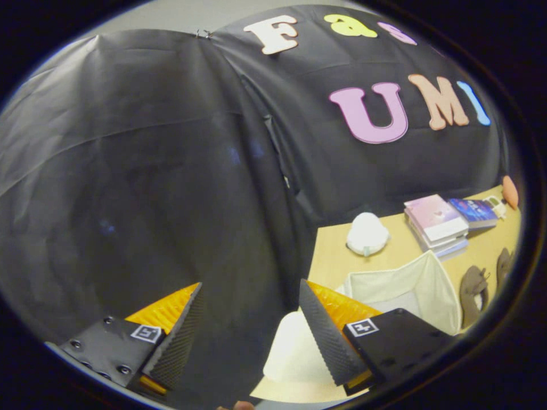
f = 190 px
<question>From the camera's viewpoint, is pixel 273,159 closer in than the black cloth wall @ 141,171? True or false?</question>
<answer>false</answer>
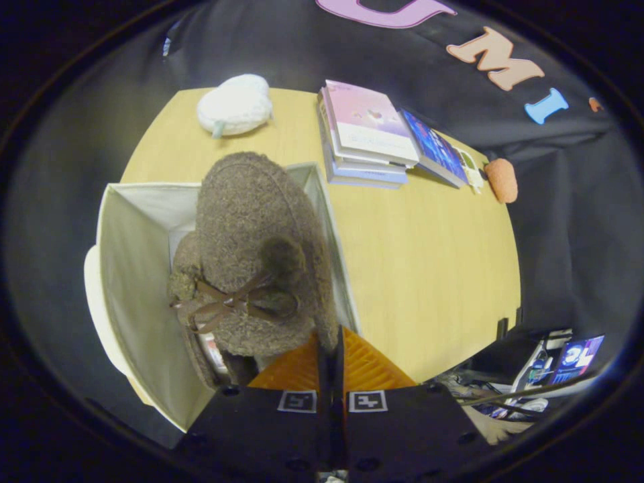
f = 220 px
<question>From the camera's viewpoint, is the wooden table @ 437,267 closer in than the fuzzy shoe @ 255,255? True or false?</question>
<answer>false</answer>
